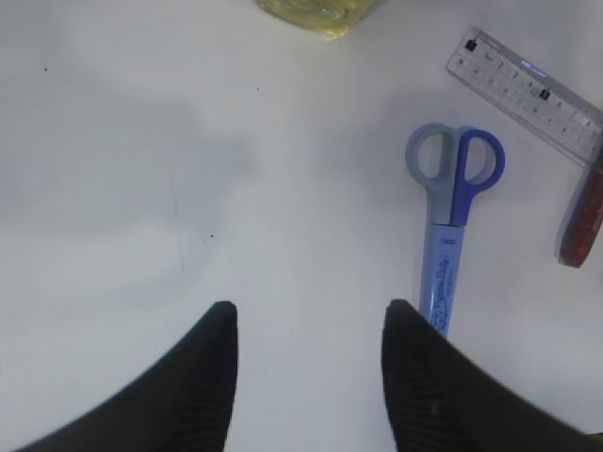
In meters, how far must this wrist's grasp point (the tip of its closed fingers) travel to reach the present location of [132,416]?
0.057

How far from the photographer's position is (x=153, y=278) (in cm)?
24.1

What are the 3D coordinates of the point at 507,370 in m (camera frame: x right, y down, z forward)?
(0.121, 0.094, 0.275)

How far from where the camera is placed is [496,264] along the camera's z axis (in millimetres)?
270

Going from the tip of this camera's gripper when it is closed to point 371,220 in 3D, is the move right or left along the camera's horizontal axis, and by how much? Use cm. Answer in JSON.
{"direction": "right", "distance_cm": 3.7}

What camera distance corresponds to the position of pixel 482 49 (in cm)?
26.0

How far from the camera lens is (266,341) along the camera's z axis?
252 millimetres

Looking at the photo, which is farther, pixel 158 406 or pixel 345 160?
pixel 345 160

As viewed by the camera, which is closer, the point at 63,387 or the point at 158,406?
the point at 158,406

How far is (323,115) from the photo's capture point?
0.249 m

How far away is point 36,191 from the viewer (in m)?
0.230

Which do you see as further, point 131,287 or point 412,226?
point 412,226

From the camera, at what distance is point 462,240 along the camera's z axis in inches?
10.15

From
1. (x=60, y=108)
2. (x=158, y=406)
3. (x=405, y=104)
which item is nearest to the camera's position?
(x=158, y=406)

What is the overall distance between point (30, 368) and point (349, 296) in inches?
6.57

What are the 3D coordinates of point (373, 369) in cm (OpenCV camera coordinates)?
(4.0, 8.9, 26.3)

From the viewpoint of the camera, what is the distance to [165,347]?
0.244m

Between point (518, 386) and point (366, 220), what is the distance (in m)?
0.137

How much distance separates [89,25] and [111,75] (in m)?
0.026

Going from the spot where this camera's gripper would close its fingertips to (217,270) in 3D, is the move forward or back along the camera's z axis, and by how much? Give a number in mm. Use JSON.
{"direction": "forward", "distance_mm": 125}

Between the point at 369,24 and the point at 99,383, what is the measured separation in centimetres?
23.5

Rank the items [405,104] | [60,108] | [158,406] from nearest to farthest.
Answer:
[158,406]
[60,108]
[405,104]

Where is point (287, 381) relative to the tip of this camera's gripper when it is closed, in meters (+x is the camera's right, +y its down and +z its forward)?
(-0.010, 0.062, 0.135)

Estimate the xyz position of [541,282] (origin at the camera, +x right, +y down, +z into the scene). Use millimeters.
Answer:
(141, 42, 275)

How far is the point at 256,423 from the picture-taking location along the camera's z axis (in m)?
0.254

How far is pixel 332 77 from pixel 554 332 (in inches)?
7.83

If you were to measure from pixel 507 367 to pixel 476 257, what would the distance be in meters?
0.069
